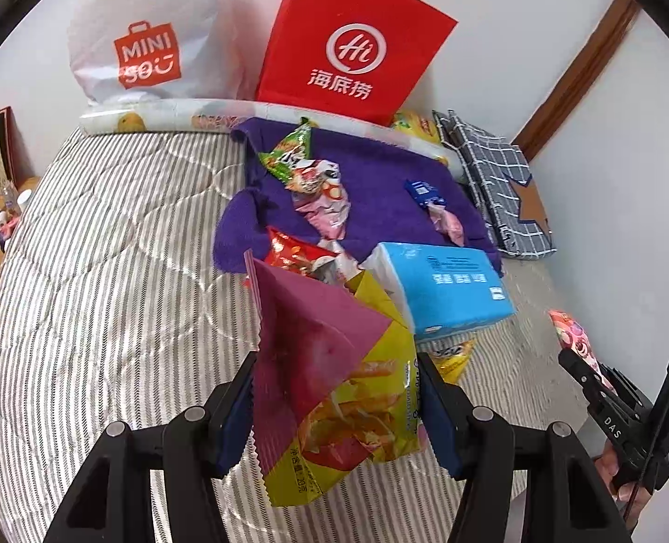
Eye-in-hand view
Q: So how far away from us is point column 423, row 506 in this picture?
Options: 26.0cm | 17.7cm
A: 17.7cm
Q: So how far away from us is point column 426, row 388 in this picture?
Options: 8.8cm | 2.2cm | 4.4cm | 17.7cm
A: 8.8cm
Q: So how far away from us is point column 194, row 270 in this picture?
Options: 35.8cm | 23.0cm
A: 23.0cm
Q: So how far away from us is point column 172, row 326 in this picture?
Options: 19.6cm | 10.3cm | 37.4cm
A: 19.6cm
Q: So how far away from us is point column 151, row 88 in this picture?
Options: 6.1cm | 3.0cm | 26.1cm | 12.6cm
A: 26.1cm
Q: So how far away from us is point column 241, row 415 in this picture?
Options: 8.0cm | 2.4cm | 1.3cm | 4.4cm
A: 8.0cm
